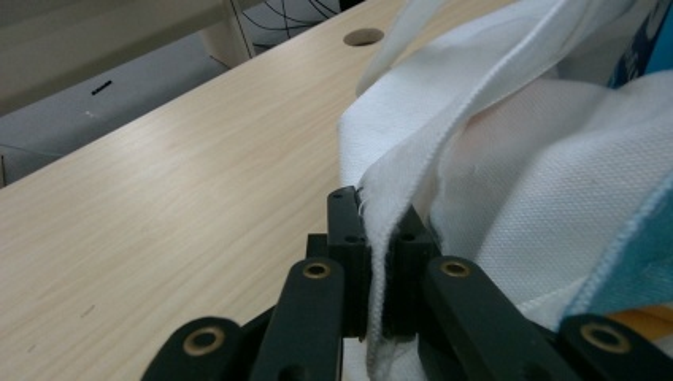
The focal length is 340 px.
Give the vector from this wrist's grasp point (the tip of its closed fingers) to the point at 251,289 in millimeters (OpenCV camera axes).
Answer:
(-64, 57, 105)

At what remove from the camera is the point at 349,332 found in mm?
81

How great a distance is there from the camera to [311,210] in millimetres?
257

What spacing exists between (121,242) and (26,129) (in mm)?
1418

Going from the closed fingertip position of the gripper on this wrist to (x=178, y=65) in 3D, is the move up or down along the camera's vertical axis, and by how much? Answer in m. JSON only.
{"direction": "up", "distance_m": 0.558}

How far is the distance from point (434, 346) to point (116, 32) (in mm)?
1294

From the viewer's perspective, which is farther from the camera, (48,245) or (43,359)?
(48,245)

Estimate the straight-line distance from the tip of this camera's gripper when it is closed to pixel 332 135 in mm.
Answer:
211

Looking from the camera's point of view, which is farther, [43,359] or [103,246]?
[103,246]

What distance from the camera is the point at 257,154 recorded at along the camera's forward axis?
0.314 m

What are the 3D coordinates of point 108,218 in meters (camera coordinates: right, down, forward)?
(-0.190, 0.024, 0.286)

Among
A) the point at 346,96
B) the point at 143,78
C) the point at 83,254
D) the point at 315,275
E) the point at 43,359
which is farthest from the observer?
the point at 143,78

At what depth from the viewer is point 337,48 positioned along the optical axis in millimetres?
438

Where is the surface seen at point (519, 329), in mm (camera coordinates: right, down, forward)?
(29, 22, 53)

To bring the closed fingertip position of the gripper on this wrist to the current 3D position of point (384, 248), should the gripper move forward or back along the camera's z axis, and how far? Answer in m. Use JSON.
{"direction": "back", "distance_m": 0.027}

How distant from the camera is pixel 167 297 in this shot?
0.733 ft

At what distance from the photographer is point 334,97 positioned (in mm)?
360

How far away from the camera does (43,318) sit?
22.8 cm

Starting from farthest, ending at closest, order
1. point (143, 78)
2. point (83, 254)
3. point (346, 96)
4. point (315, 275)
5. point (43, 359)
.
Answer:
point (143, 78), point (346, 96), point (83, 254), point (43, 359), point (315, 275)

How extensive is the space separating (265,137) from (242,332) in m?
0.287

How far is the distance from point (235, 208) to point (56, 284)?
136 millimetres

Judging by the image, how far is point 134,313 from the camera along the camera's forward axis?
0.719ft

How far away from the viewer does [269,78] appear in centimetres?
41.2

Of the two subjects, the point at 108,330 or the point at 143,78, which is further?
the point at 143,78

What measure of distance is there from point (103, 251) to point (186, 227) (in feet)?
0.213

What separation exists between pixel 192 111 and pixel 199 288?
9.20 inches

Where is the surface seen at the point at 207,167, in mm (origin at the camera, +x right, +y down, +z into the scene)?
(-116, -20, 313)
